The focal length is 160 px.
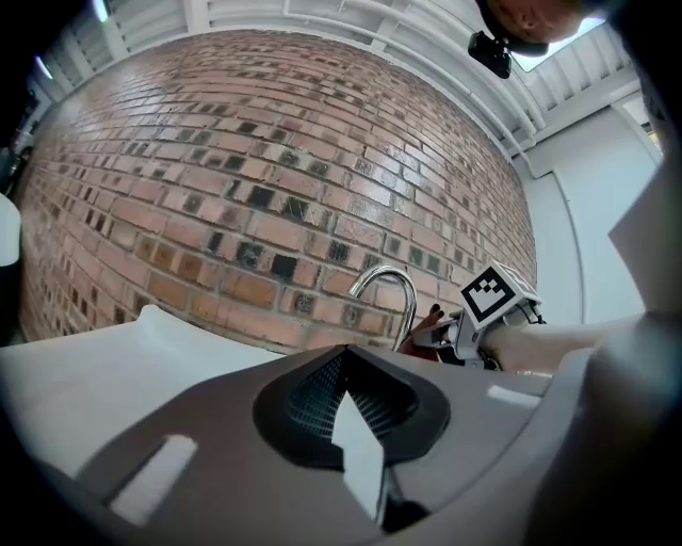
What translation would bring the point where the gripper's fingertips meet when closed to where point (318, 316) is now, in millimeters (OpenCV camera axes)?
(-56, 38, 206)

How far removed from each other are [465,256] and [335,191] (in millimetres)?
467

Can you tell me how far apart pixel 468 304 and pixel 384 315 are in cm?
21.1

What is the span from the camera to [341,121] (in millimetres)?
376

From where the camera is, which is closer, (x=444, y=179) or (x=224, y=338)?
(x=224, y=338)

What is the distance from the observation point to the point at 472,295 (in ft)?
0.542

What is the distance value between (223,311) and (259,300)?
77 millimetres

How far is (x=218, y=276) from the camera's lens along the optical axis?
0.874 feet

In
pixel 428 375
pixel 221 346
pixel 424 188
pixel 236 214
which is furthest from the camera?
pixel 424 188

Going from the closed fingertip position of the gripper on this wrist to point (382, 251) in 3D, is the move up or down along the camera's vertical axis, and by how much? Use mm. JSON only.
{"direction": "up", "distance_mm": 100}

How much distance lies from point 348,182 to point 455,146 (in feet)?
2.139

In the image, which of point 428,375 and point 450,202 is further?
point 450,202

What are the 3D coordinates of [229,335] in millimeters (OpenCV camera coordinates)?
(-217, 125, 262)

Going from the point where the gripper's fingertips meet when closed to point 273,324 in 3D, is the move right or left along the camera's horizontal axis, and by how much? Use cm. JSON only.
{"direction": "left", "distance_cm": 14.0}

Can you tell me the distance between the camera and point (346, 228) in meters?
0.350

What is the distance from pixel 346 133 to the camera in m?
0.376

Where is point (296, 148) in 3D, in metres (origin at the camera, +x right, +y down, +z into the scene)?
(-0.110, -0.301, 0.332)

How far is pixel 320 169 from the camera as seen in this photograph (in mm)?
344

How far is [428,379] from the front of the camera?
0.199ft

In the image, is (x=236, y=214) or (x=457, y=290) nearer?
(x=236, y=214)

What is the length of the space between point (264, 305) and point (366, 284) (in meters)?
0.195

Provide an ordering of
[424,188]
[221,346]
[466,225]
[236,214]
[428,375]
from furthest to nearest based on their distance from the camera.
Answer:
[466,225]
[424,188]
[236,214]
[221,346]
[428,375]

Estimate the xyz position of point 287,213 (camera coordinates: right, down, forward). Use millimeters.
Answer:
(-113, -119, 315)

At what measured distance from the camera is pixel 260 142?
30.7 cm

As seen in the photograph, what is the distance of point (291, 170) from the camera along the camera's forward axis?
12.77 inches

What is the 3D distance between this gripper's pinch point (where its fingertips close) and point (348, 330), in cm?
23.4

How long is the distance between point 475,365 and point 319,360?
192mm
